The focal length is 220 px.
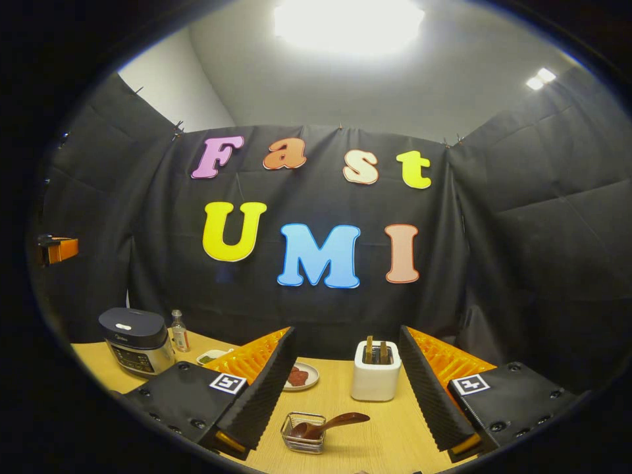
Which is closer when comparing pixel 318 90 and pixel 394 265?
pixel 394 265

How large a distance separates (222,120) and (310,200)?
291.2cm

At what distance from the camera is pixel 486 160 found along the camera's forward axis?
2.624ft

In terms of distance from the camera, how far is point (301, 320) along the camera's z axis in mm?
889

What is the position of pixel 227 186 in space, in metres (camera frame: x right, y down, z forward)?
(-0.497, -0.310, 1.069)

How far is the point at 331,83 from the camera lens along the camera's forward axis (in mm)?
1819

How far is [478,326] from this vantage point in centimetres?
71.1

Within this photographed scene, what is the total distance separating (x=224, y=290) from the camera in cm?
93.0

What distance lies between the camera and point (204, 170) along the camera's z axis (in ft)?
3.638

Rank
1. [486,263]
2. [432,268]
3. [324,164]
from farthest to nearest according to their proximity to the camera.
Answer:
[324,164]
[432,268]
[486,263]

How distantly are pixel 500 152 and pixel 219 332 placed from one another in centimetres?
176.3

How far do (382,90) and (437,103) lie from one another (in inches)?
26.34

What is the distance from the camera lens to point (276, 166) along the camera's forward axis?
108.9cm

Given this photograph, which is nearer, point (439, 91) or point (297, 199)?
point (297, 199)

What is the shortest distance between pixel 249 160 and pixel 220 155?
0.228 m

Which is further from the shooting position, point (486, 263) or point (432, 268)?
point (432, 268)

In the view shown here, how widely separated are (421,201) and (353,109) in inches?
74.69

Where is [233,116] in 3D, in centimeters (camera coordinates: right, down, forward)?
(-134.5, -203.8, 253.7)

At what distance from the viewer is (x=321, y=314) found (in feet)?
2.934

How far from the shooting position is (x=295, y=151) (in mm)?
1112

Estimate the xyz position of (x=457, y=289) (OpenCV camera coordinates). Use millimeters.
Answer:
(722, 312, 884)

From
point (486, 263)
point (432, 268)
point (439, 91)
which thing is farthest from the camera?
point (439, 91)

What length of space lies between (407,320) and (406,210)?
0.642 m
